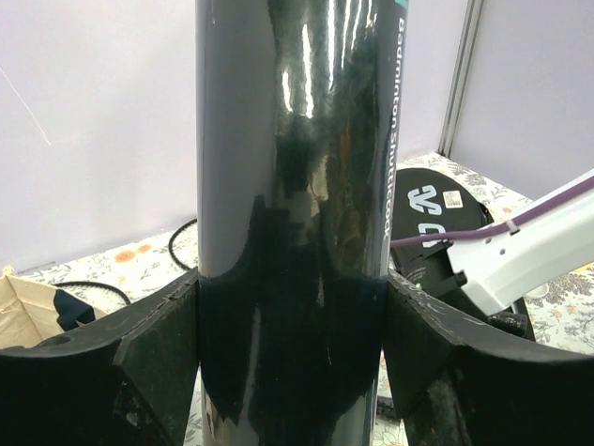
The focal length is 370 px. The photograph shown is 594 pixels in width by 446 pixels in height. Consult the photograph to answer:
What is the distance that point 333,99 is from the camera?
9.2 cm

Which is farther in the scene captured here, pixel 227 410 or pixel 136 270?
pixel 136 270

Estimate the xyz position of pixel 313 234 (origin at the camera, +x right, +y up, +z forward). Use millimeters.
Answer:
(4, -3, 97)

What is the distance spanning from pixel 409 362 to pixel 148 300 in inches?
2.93

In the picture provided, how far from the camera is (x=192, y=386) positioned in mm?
118

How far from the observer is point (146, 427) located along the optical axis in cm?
8.3

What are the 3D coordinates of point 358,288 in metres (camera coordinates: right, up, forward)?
(0.018, -0.019, 0.106)

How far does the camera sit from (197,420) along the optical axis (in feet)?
1.497

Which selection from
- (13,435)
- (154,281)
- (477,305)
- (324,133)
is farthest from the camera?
(154,281)

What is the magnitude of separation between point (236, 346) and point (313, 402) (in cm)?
2.8

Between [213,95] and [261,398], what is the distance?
0.088 meters

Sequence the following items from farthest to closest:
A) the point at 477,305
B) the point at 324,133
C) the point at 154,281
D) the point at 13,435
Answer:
1. the point at 154,281
2. the point at 477,305
3. the point at 324,133
4. the point at 13,435

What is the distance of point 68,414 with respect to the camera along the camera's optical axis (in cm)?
5.8

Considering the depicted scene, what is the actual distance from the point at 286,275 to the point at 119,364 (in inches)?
1.77

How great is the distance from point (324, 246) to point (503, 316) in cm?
54.3

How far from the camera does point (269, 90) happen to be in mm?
91

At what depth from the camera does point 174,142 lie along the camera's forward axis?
0.712 meters

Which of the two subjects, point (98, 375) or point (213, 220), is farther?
point (213, 220)

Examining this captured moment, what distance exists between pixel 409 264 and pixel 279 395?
0.948ft

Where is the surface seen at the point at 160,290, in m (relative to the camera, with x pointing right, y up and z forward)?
(-0.041, -0.021, 0.111)

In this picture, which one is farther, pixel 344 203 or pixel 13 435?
pixel 344 203

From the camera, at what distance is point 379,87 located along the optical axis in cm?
9.7

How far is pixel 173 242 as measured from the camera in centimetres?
75.5
